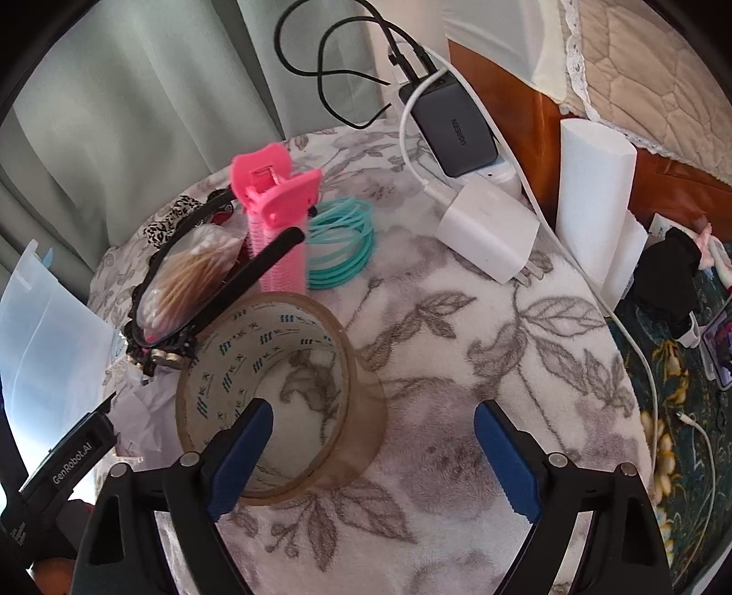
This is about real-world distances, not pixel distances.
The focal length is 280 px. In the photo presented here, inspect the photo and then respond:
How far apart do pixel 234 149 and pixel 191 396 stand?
32.8 centimetres

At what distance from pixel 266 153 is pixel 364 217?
0.316 feet

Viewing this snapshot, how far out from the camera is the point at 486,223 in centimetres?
13.2

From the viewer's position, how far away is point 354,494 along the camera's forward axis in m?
0.12

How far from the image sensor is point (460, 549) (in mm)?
91

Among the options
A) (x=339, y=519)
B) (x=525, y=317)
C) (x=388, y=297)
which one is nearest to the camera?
(x=339, y=519)

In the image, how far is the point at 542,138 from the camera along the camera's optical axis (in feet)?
0.42

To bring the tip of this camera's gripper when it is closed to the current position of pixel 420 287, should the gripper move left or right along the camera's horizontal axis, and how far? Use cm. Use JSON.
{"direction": "right", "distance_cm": 2.7}

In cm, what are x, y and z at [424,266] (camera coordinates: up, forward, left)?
(3.4, 16.6, -3.2)

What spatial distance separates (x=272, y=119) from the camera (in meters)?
0.26

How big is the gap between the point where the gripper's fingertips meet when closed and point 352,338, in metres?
0.04

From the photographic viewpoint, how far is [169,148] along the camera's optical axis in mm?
256

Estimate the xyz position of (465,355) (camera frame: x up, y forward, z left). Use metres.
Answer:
(-0.016, 0.136, -0.048)

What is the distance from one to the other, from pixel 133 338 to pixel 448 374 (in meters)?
0.17

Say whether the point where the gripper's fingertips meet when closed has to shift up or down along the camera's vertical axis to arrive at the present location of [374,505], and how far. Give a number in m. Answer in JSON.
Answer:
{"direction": "down", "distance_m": 0.049}

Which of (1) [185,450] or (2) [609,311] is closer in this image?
(1) [185,450]

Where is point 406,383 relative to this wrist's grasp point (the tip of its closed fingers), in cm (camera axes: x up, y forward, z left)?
(0.7, 0.7, -1.7)

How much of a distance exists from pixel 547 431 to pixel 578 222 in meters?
0.12

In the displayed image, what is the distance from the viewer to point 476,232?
133 millimetres

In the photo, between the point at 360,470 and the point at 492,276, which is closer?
the point at 360,470

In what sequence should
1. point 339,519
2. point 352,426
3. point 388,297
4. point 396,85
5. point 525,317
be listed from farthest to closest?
point 396,85, point 388,297, point 525,317, point 339,519, point 352,426

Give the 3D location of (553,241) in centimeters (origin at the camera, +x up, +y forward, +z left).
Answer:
(5.4, 15.3, -12.1)

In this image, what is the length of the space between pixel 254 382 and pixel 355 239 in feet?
0.38

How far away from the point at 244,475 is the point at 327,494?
56 mm

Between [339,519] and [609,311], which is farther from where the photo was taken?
[609,311]

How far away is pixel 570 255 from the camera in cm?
14.3

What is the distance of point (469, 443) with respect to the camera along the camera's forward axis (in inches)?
4.54
